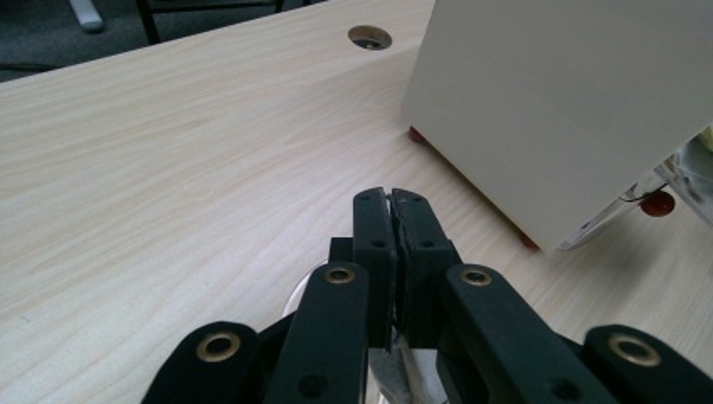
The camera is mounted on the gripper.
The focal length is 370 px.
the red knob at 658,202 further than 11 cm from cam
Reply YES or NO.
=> YES.
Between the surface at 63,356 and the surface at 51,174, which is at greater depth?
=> The surface at 51,174 is deeper.
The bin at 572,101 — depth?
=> I'd say 18.9 cm.
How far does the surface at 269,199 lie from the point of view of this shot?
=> Estimated at 25.7 cm.
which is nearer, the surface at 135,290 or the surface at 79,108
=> The surface at 135,290 is closest.
